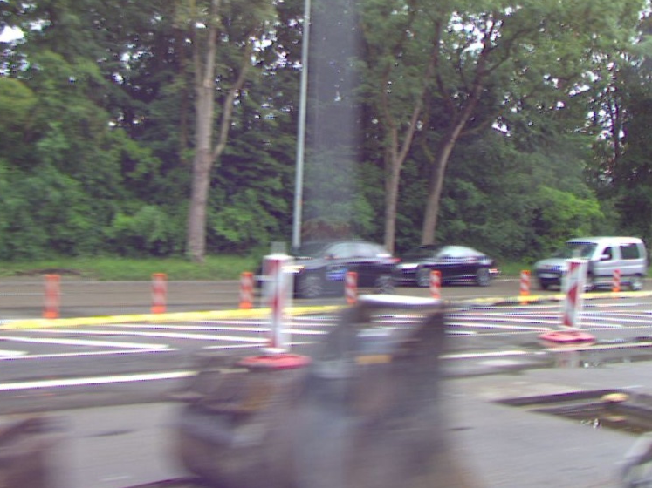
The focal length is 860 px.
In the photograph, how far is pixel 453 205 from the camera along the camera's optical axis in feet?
115

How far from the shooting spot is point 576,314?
1676 cm

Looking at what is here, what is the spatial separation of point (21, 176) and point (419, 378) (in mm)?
23631

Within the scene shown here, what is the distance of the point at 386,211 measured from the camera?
3206cm

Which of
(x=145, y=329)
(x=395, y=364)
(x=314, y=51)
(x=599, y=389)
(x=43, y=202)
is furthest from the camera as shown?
(x=43, y=202)

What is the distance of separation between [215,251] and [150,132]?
447 cm

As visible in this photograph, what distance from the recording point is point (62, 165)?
2759cm

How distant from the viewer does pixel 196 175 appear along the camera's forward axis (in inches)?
1042

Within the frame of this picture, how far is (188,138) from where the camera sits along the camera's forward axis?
29.3 metres

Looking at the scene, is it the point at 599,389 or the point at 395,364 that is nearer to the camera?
the point at 395,364

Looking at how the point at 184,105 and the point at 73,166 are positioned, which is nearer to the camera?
the point at 73,166

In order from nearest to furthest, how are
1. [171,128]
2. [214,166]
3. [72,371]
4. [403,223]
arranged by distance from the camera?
[72,371], [171,128], [214,166], [403,223]

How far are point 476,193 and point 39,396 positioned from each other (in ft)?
84.0

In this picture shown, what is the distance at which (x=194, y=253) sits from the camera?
26544mm

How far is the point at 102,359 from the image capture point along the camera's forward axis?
30.4ft

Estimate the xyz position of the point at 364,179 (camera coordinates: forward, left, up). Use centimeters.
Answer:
(3303, -136, 233)

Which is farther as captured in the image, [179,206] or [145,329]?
[179,206]

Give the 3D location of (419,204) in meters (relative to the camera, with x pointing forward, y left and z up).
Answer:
(34.78, -3.59, 1.52)

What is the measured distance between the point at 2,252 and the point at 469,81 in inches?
713

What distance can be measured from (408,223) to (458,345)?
900 inches

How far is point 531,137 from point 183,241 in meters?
20.8

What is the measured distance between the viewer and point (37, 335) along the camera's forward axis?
1044 cm

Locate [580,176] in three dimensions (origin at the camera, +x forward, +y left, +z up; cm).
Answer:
(4981, -1388, 357)
